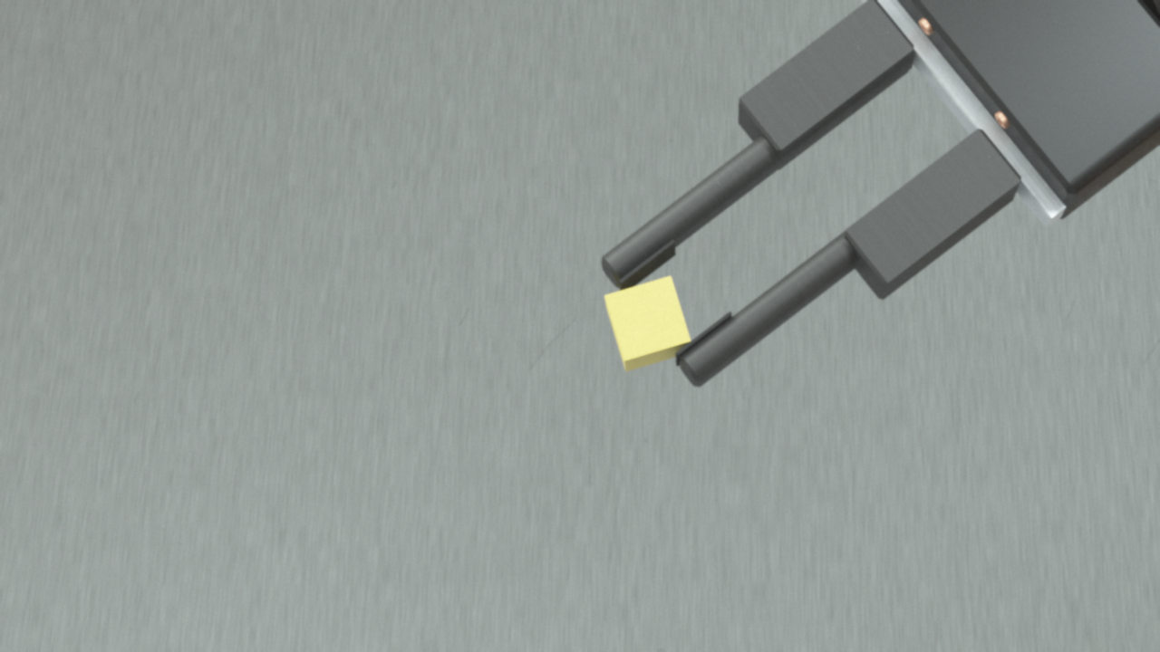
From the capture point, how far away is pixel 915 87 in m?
2.251

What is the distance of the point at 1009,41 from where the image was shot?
960mm

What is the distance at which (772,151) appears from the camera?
968mm

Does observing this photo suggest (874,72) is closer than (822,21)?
Yes

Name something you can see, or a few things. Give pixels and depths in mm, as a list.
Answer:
- block [647,323]: 960 mm

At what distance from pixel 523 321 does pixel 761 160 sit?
119.9 cm

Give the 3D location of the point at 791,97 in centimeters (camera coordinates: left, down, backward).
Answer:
(-5.9, -6.4, -96.7)

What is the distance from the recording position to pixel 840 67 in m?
0.967

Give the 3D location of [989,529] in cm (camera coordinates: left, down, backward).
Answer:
(-24.4, 12.1, -205.6)

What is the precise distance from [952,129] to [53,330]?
59.0cm

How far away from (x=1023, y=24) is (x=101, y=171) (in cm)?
136.3

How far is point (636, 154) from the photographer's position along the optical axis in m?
2.233

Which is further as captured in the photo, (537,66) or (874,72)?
(537,66)

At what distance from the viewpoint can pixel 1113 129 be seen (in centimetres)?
95.4

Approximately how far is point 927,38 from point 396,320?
3.990 feet

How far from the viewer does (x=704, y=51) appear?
7.476 feet

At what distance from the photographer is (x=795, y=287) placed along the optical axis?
0.961m
